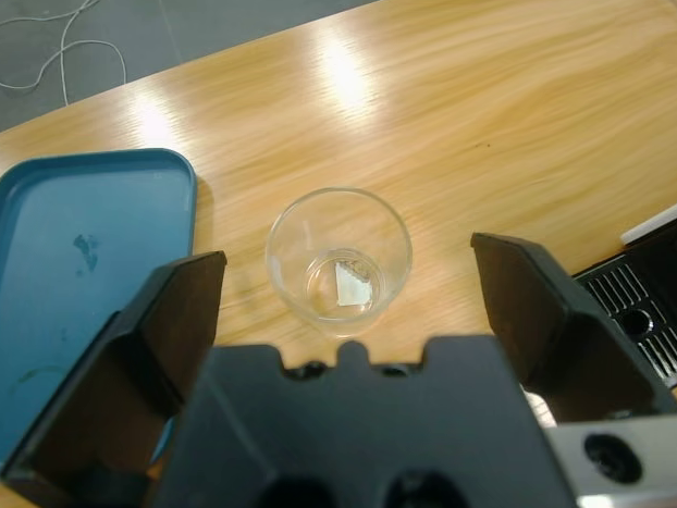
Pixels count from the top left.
Input: Depth-wise, the point at (622, 147) or the point at (381, 345): which comes first?
Output: the point at (381, 345)
Input: Give me the direct distance from the point at (381, 345) to the point at (508, 320). (in cm)
Output: 13.3 cm
Input: What's the depth to the point at (371, 297), in cm?
Output: 23.0 cm
